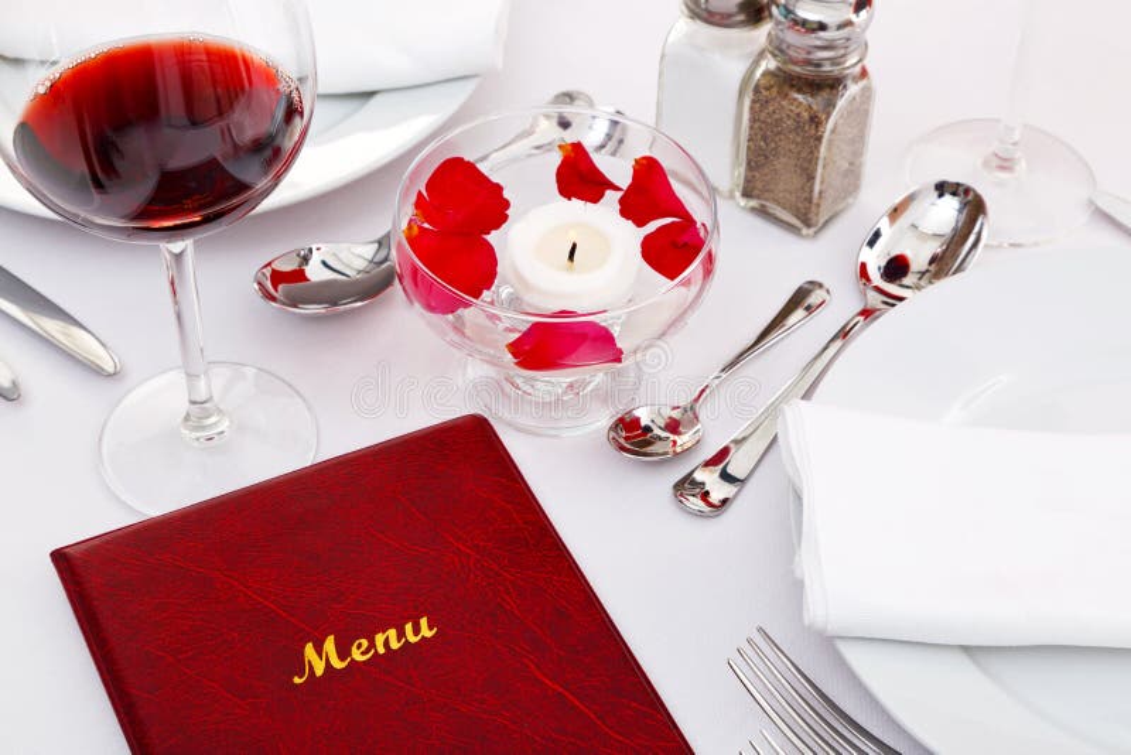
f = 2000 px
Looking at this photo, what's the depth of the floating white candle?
around 70.2 centimetres
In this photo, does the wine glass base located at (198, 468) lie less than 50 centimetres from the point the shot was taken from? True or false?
false
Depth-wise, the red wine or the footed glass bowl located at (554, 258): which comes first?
the red wine
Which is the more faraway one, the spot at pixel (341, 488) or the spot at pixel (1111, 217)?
the spot at pixel (1111, 217)
